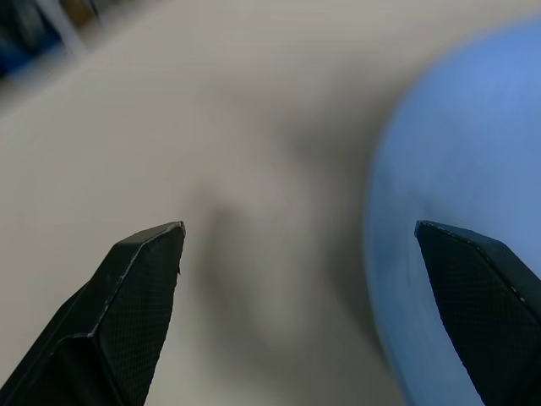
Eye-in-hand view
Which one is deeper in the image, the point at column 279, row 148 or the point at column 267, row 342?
point at column 279, row 148
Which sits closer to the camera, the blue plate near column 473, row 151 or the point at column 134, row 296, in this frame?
point at column 134, row 296
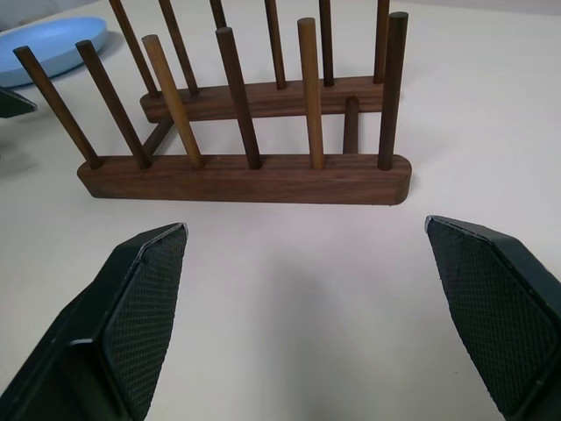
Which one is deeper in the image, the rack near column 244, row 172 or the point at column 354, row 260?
rack near column 244, row 172
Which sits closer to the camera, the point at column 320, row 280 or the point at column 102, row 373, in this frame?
point at column 102, row 373
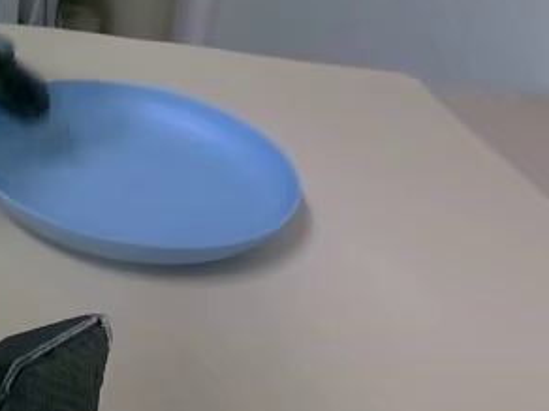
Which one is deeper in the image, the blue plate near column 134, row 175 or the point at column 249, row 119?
point at column 249, row 119
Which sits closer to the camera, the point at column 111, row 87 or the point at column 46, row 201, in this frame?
point at column 46, row 201
